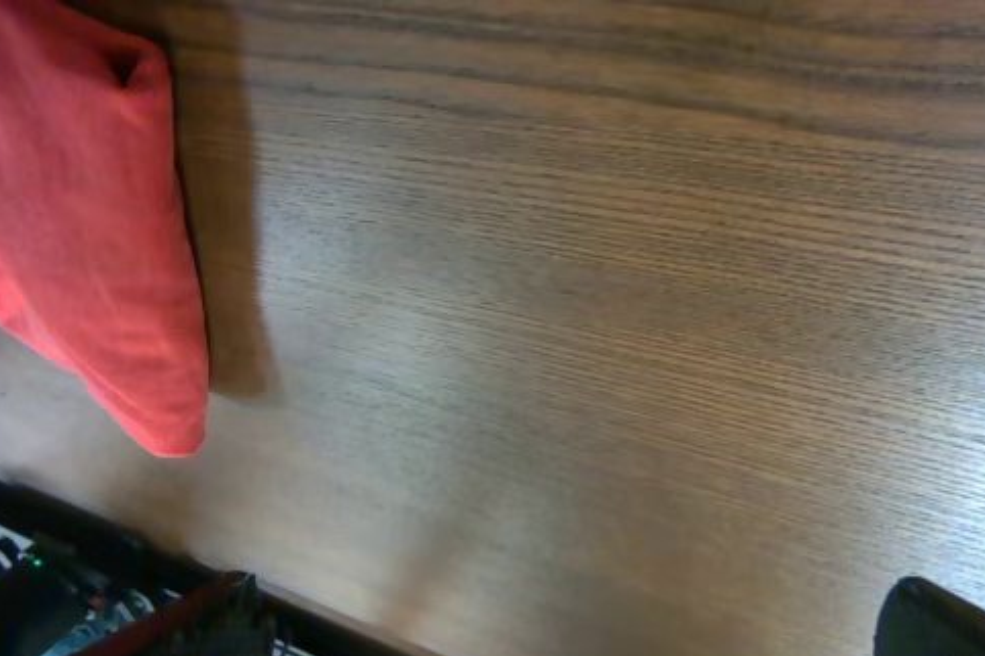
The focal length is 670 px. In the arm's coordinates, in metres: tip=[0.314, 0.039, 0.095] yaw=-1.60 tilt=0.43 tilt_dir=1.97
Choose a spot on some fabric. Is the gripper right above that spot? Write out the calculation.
Fabric: at (58, 252)
Where the gripper would land: (731, 288)
Error right in the picture ~ -0.246 m
Error up in the picture ~ -0.023 m (as if seen from straight overhead; perspective puts the point's pixel above the landing spot)
Picture right, in the arm's axes = (cos(yaw), sin(yaw)) = (cos(-1.60), sin(-1.60)) = (-0.029, -1.000)
Picture up, in the arm's axes = (-sin(yaw), cos(yaw)) = (1.000, -0.029)
Move = error right * picture right + error up * picture up = -0.246 * (-0.029, -1.000) + (-0.023) * (1.000, -0.029) = (-0.016, 0.247) m
Target = tip + move = (0.314, 0.039) + (-0.016, 0.247) = (0.298, 0.286) m
Length of the move = sqrt((-0.016)**2 + 0.247**2) = 0.248 m
Lined up (within 0.02 m)? 0.248 >= 0.02, so no
